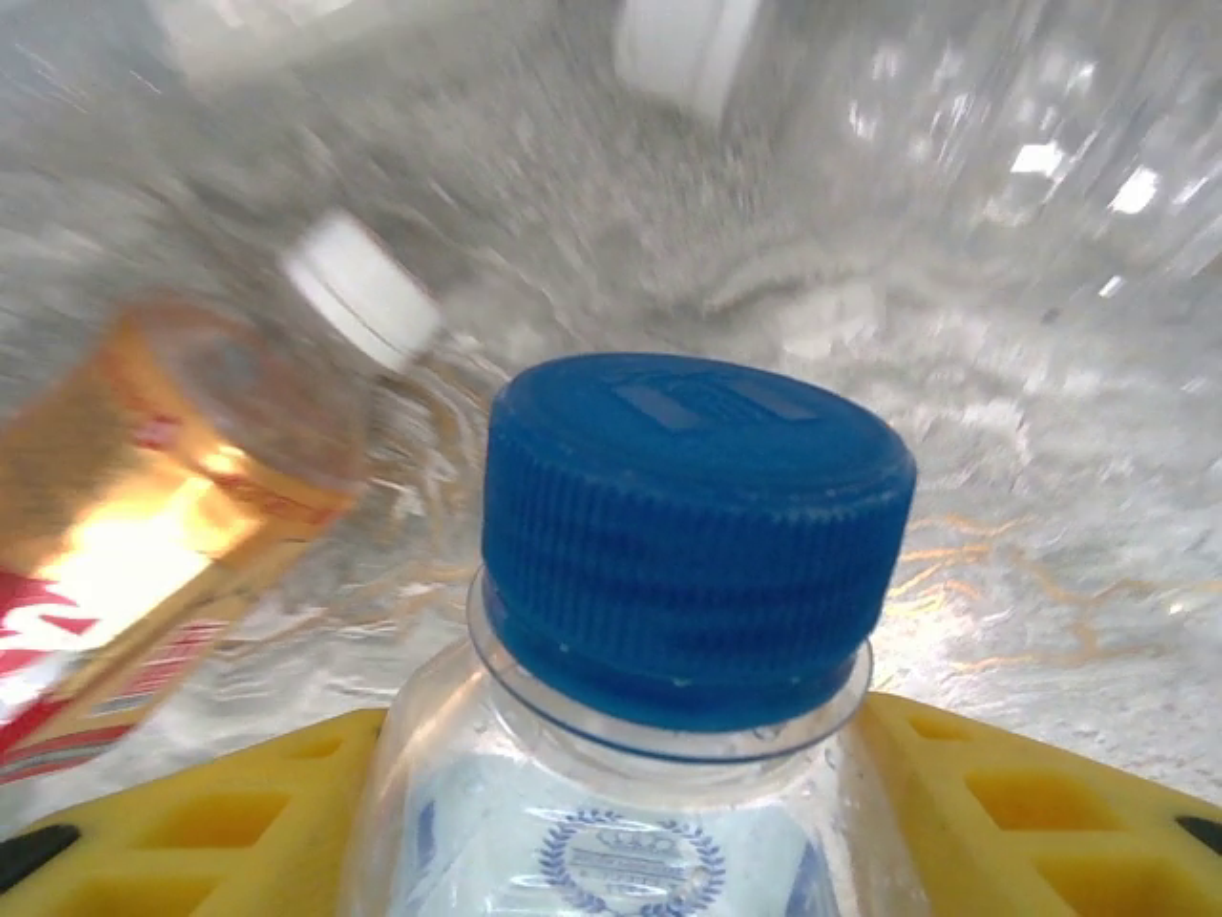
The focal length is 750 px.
How far away from the viewer does the white cap located at column 340, row 268 sit?

Around 14.1 cm

What's the range from the camera to the blue-capped bottle located at column 631, row 749?

Around 7.2 cm

what length is the white cap located at column 340, row 268

Around 3.1 cm

What width must the gripper clear to close on the white cap located at column 340, row 268?

Around 1.7 cm

